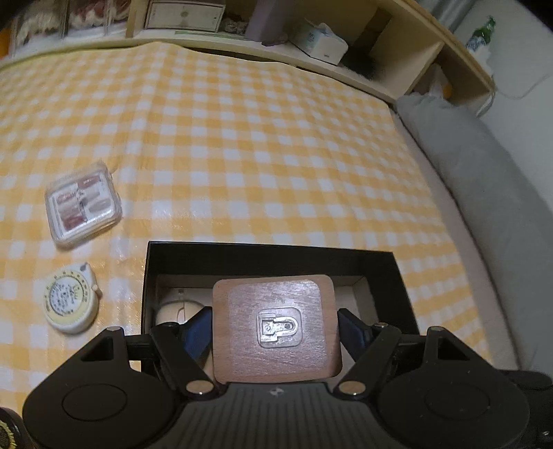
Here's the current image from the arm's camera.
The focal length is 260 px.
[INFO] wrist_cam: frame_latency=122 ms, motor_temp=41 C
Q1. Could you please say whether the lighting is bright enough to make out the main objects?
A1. Yes, the scene is lit well enough to see the main objects clearly.

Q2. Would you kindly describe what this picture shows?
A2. A black gripper holds a brownish, rounded rectangular object over an open black box on a yellow and white checked cloth, with a few small objects to the left.

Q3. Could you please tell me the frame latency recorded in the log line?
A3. 122 ms

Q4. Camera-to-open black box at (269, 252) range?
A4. I'd estimate 18 centimeters.

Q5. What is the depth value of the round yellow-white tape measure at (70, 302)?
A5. 15 centimeters from the camera.

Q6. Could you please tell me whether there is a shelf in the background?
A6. Yes, there is a shelf with some items on it at the top of the photo.

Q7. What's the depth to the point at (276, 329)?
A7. That's 12 centimeters.

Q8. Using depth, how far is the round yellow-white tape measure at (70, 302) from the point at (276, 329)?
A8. The distance is about 16 centimeters.

